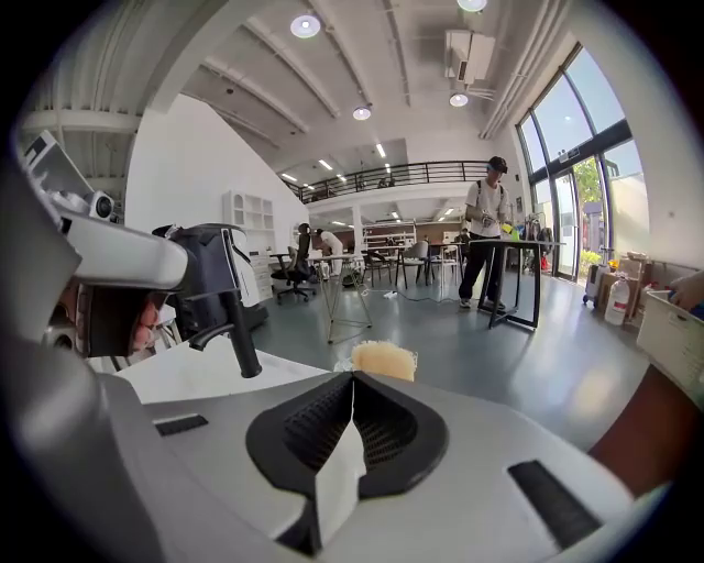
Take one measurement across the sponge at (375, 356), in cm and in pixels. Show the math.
Physical size ≈ 7.1 cm
Endpoints: (352, 352), (416, 365)
Size in pixels = √((416 - 352)² + (365 - 352)²) = 65 px
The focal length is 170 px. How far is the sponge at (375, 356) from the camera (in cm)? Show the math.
Distance = focal length × physical size / size in pixels = 170 × 7.1 / 65 = 18.6 cm
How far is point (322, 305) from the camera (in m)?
2.181
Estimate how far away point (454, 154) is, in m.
4.275
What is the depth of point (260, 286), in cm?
248.0
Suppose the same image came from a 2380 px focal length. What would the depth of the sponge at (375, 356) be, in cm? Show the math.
Distance = focal length × physical size / size in pixels = 2380 × 7.1 / 65 = 260.0 cm
